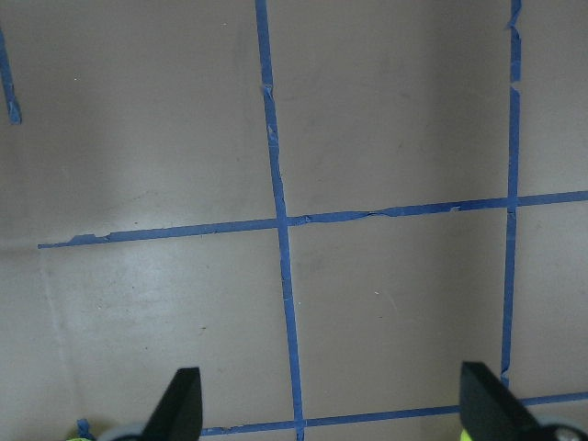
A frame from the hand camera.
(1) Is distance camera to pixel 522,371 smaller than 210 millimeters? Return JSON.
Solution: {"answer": false}
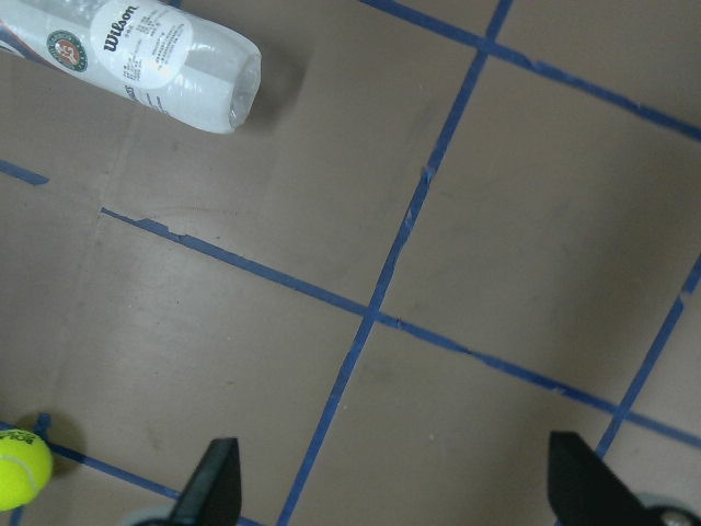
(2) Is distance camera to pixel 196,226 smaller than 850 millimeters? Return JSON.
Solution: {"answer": true}
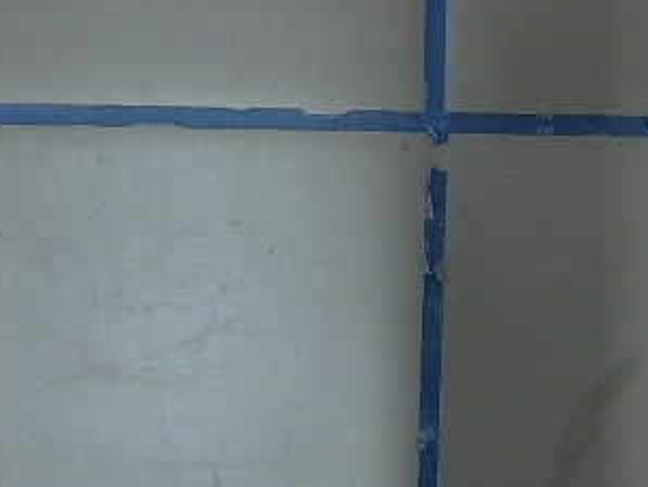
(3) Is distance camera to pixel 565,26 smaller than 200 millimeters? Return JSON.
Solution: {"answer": false}
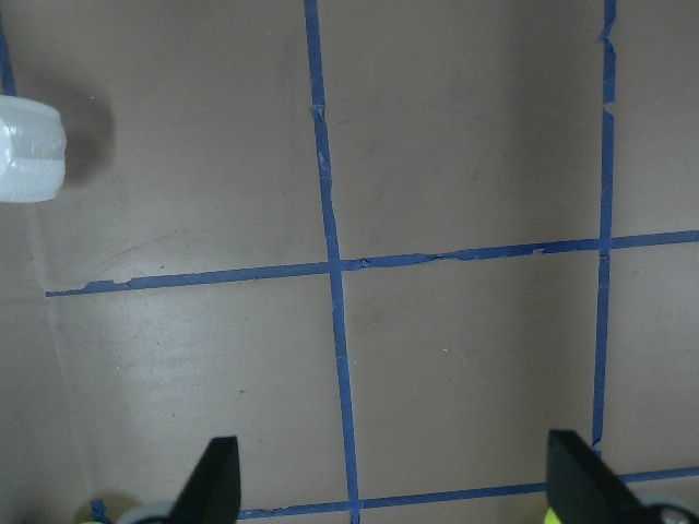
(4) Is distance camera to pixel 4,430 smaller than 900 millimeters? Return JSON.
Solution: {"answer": true}
